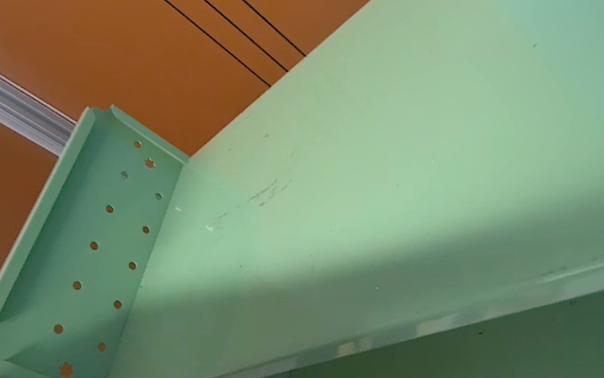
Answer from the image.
Prompt: What's the depth to the point at x=106, y=36? A rough figure will do. Answer in a sentence.
Response: From the lens, the point at x=106, y=36 is about 69cm away.

Prompt: If I'm looking through this camera, how far away is the point at x=315, y=181? A rough figure will do. Answer in a sentence.
Response: The depth of the point at x=315, y=181 is 25cm.

Prompt: Need the camera-distance difference: the point at x=242, y=27 minus the point at x=370, y=227. A rough figure will do. Answer in a sentence.
Response: How much farther the point at x=242, y=27 is than the point at x=370, y=227 from the camera: 42cm.

Prompt: What's the distance to the point at x=433, y=42 from the camera position? A rough figure will do. Answer in a sentence.
Response: The estimated depth of the point at x=433, y=42 from the camera is 23cm.

Prompt: How much distance separates the camera from the point at x=499, y=135? A rough figure will do. Answer in a sentence.
Response: The point at x=499, y=135 lies at roughly 17cm from the camera.

